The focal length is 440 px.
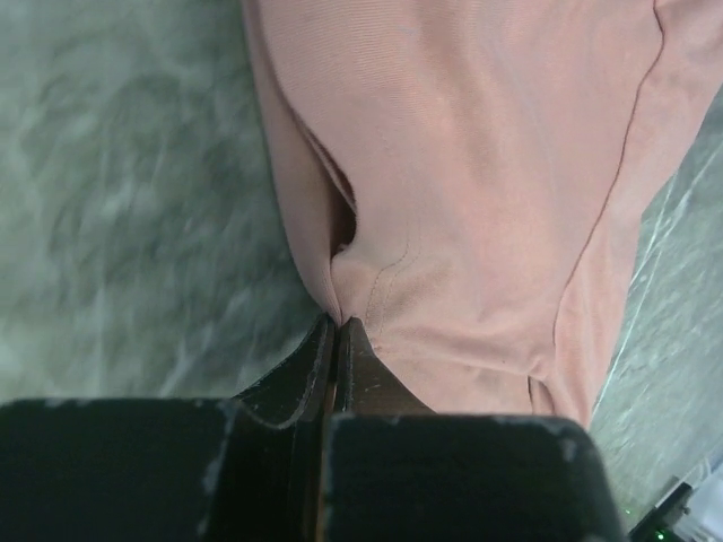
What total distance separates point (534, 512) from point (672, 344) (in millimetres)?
437

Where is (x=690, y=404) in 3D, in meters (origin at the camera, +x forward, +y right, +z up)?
(0.482, 0.365, -0.145)

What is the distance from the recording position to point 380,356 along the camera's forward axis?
0.167 m

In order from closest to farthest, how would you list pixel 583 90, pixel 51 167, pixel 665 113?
pixel 51 167
pixel 583 90
pixel 665 113

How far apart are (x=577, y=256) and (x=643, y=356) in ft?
0.596

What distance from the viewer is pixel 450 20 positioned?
13.6 centimetres

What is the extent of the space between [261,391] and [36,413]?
5.2cm

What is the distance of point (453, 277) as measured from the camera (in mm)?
172

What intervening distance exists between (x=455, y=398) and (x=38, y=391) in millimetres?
160

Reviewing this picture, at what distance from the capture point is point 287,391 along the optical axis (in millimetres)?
84

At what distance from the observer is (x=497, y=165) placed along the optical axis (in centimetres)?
16.8

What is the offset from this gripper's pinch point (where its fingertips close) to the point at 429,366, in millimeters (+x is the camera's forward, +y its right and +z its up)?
(39, 36, -22)

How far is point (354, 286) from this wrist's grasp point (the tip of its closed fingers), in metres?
0.014

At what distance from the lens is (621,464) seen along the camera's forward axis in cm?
41.9

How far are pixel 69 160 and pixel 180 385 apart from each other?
0.231ft

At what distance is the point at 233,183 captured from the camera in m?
0.122

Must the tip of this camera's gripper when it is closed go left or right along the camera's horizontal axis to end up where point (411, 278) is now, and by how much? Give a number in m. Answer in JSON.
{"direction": "right", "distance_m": 0.025}

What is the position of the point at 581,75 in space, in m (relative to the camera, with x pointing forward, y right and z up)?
(0.187, 0.094, 0.085)

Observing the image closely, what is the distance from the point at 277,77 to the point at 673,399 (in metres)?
0.498

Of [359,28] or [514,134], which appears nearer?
[359,28]

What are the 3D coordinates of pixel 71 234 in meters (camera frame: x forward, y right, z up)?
(0.105, -0.069, 0.009)

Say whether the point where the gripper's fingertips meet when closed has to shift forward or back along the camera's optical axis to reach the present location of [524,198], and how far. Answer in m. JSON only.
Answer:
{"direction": "forward", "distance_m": 0.035}

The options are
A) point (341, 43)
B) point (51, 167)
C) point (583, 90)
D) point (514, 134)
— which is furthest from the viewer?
point (583, 90)

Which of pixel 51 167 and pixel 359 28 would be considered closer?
pixel 51 167

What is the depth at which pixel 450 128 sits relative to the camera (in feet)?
0.497

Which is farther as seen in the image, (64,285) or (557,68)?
(557,68)

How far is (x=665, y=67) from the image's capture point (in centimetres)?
22.1
